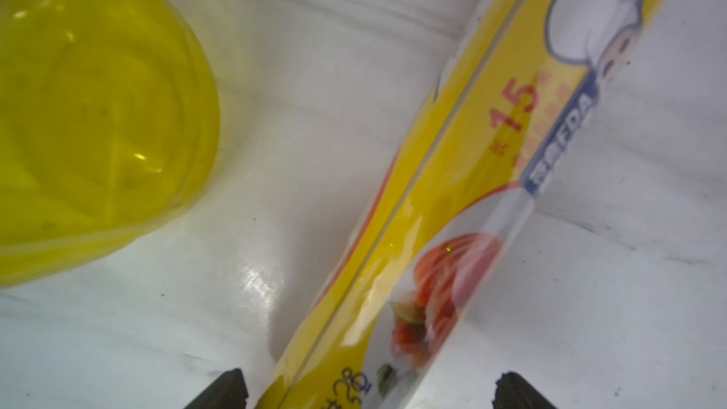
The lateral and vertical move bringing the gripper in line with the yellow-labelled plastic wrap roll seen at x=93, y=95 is 10 centimetres left and 8 centimetres up.
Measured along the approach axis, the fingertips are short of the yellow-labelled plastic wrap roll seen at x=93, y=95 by 4 centimetres.
